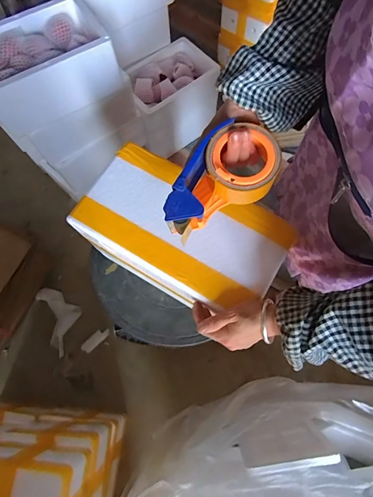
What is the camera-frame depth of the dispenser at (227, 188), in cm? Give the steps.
Opposite edges: (163, 209), (276, 142)
Actual span parallel to the image plane ≈ 15.6 cm
Apparent span = √((276 − 163)² + (209 − 142)²) = 131 px
Focal length ≈ 320 px
Distance from the camera = focal length × actual span ÷ apparent span = 320 × 15.6 ÷ 131 = 38.1 cm
